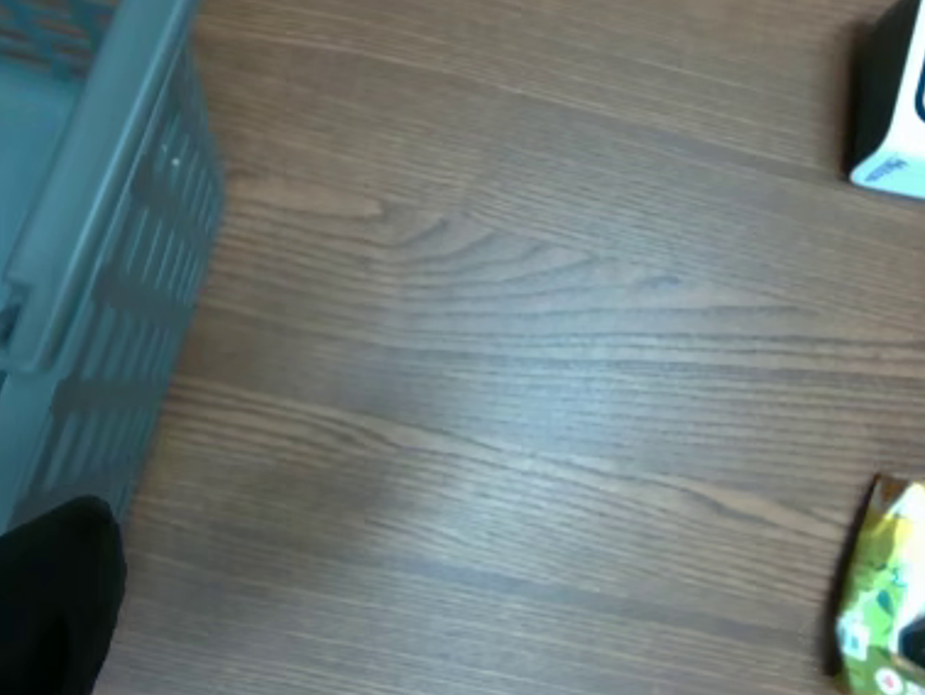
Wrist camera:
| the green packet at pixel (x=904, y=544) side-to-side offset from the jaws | 8.5 inches to the right |
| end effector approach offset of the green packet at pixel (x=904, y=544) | 10.4 inches |
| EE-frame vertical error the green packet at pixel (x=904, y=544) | 10.6 inches down |
